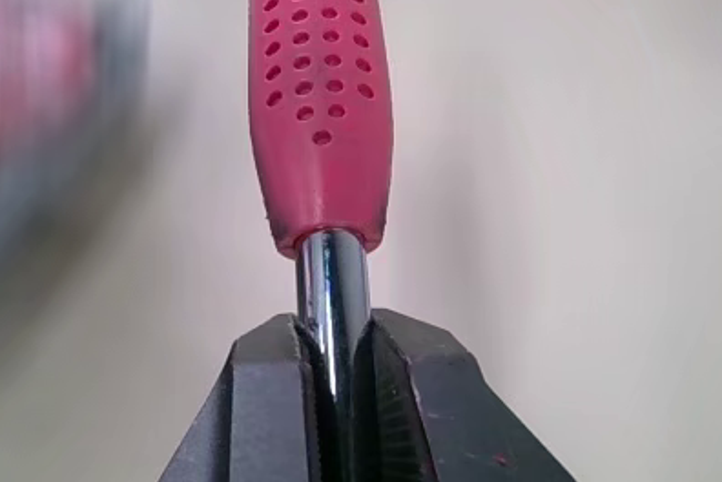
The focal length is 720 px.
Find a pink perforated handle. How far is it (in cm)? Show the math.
Pixel: (319, 94)
Edge pixels: (251, 48), (384, 46)
Size in the image = √((384 − 251)² + (48 − 46)²) = 133 px
True size ≈ 2.1 cm
Distance from the camera = focal length × true size / size in the image = 720 × 2.1 / 133 = 11.4 cm
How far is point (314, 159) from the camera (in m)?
0.103
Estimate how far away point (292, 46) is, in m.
0.111
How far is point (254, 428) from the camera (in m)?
0.067
